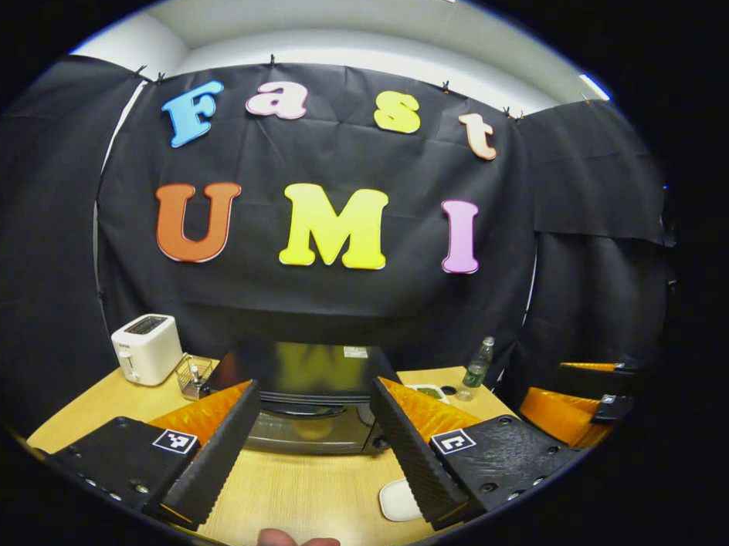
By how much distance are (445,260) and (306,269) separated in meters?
0.45

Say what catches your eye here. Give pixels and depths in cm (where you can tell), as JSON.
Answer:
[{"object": "wooden table", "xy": [293, 497]}, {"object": "water bottle", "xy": [477, 365]}, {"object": "small wire basket", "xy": [191, 375]}, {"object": "sectioned dish", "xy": [428, 391]}, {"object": "white toaster", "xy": [146, 348], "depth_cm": 36.1}, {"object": "black electric oven", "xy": [306, 416], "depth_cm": 26.8}]

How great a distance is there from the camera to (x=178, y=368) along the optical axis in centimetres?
39.3

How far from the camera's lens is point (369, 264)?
2.527ft

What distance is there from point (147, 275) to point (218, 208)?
358 millimetres

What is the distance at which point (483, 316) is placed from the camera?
84.5 cm

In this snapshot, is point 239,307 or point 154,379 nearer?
point 154,379

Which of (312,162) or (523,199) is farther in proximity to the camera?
(523,199)

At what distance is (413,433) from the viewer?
81mm

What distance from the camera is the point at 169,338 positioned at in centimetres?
47.9

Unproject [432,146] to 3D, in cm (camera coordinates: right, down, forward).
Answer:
(26.7, -51.8, 76.6)

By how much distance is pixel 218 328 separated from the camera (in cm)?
65.9

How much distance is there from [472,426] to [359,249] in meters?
0.70

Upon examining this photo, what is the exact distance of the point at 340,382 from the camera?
329 mm

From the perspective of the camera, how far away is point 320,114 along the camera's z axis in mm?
679

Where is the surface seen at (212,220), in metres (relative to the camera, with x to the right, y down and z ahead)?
(-0.454, -0.190, 0.632)

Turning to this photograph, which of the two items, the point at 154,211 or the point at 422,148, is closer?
the point at 154,211

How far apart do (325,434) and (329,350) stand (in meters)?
0.18
